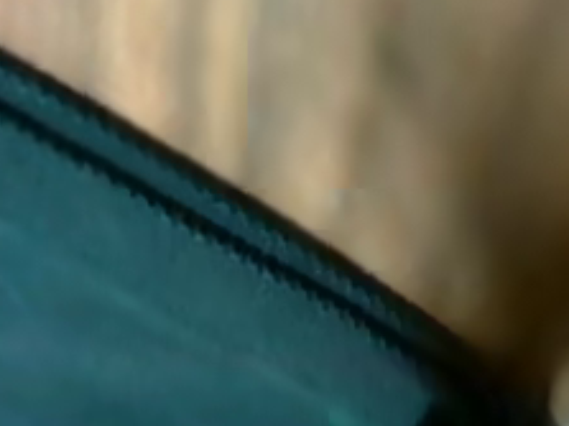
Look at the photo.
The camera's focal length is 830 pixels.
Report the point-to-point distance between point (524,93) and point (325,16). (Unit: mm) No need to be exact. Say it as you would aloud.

seventeen millimetres

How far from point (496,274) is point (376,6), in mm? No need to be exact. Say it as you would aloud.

thirty-one millimetres

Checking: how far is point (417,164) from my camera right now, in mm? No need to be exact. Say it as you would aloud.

seventy-five millimetres

